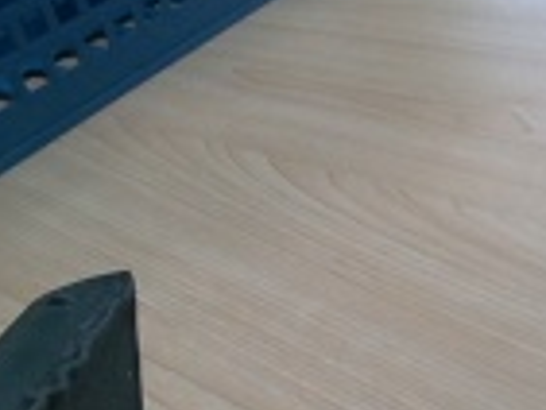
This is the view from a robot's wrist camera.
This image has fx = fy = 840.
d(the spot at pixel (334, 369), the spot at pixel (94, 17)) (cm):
23.1
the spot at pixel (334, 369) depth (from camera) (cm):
22.9
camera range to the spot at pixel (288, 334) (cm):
24.5
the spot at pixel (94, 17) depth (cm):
39.4
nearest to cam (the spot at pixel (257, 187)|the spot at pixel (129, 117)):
spot at pixel (257, 187)
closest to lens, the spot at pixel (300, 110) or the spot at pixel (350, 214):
spot at pixel (350, 214)
